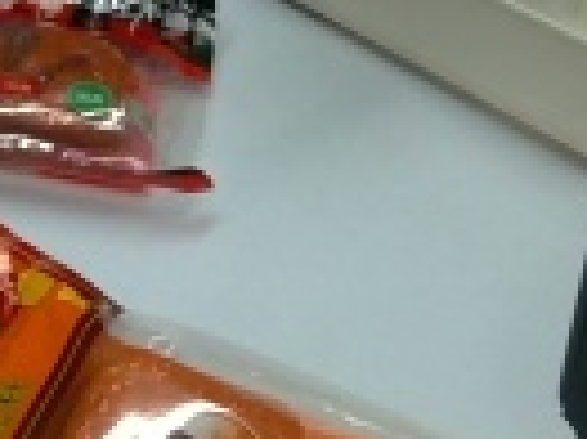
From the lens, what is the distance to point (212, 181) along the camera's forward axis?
1.101 feet

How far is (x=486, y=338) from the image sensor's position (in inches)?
13.23

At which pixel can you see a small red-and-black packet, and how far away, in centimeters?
(73,60), 36.0 centimeters

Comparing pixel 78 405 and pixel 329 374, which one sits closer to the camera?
pixel 78 405

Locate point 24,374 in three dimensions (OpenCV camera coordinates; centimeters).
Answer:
(-7.3, 4.2, 25.6)

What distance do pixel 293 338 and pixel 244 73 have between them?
0.500 feet

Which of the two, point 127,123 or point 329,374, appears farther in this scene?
point 127,123

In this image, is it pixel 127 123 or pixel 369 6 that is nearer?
pixel 127 123

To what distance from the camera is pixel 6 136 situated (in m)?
0.33

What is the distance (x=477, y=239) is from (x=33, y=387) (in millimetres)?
188

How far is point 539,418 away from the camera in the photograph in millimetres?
314

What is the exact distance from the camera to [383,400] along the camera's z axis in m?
0.30

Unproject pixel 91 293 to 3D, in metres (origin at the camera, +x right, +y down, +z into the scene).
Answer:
(-0.062, 0.023, 0.293)

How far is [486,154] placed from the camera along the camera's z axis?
1.388 feet

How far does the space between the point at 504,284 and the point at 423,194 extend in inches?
1.99

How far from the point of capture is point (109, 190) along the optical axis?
344 mm

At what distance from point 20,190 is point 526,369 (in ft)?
0.59

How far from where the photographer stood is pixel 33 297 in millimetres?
280
